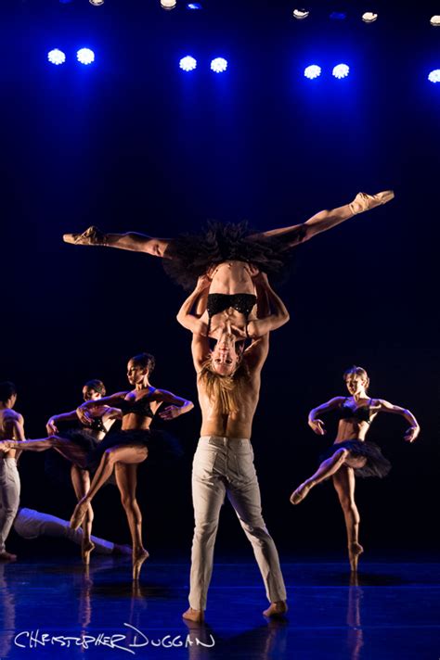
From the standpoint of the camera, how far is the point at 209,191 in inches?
343

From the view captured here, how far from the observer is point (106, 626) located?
12.7 ft

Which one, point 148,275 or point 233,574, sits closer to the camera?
point 233,574

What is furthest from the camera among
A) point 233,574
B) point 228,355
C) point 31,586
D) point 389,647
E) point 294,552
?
point 294,552

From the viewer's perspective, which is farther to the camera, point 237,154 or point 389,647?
point 237,154

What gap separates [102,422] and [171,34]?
393 centimetres

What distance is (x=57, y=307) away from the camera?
8609mm

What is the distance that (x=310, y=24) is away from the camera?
8.19m

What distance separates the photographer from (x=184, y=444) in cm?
901

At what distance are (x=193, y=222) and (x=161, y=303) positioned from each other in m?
0.93

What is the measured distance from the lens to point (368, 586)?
5387mm

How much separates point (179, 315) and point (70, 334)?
4478 mm

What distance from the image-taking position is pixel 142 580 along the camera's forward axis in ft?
18.5

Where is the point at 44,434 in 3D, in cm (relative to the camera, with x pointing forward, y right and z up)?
(880, -188, -111)

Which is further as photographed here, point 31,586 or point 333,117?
point 333,117

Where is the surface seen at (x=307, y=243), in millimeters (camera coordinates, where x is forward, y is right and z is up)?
(8859, 942, 932)

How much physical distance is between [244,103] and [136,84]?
1.13 metres

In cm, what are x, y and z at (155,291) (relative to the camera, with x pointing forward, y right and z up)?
(882, -69, 41)

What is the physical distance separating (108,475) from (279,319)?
2241mm

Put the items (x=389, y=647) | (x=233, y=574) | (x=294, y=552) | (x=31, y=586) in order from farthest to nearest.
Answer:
1. (x=294, y=552)
2. (x=233, y=574)
3. (x=31, y=586)
4. (x=389, y=647)

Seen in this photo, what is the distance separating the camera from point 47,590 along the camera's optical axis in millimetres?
5008

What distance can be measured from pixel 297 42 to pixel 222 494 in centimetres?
568

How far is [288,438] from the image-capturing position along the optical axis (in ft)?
29.7
